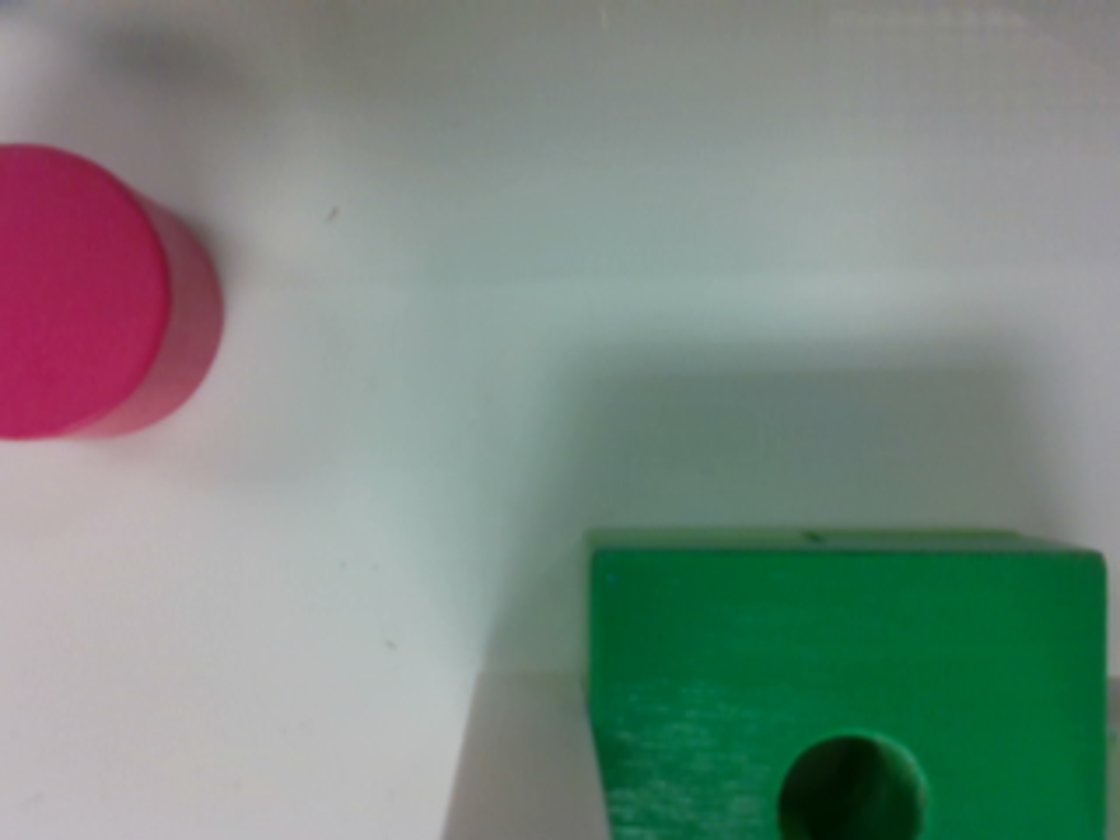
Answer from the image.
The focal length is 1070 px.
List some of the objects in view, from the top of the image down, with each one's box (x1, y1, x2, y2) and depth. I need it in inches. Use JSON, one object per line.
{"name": "pink cylinder", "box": [0, 147, 224, 441], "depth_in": 4.9}
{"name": "green block", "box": [592, 532, 1106, 840], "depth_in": 4.7}

